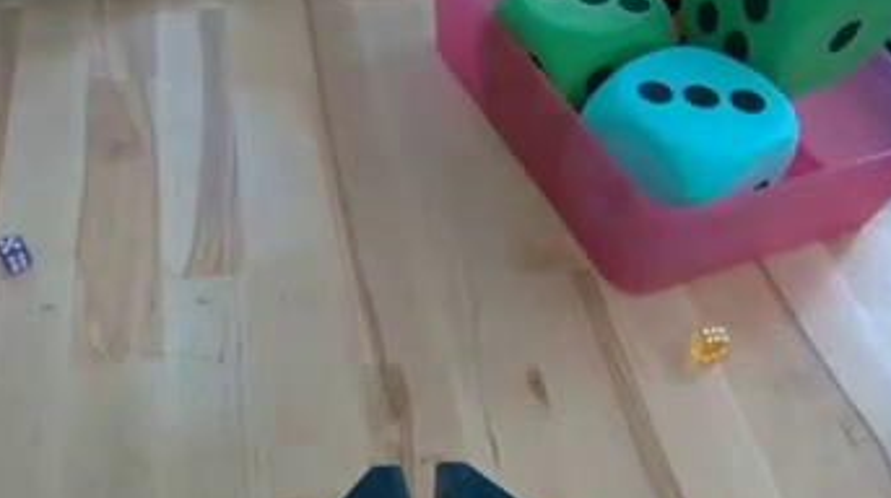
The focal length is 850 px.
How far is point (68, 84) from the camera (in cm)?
51.5
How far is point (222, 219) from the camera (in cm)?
45.3
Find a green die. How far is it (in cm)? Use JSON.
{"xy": [580, 9], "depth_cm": 43.4}
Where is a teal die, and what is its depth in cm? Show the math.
Pixel: (689, 118)
Endpoints: (642, 60), (752, 188)
Span in the image = √((752 − 642)² + (188 − 60)²) = 169 px
Physical span ≈ 8.0 cm
Distance = focal length × physical span ÷ span in the image = 850 × 8.0 ÷ 169 = 40.2 cm
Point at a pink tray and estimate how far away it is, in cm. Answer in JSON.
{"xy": [881, 125], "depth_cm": 45.0}
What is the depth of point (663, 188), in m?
0.39
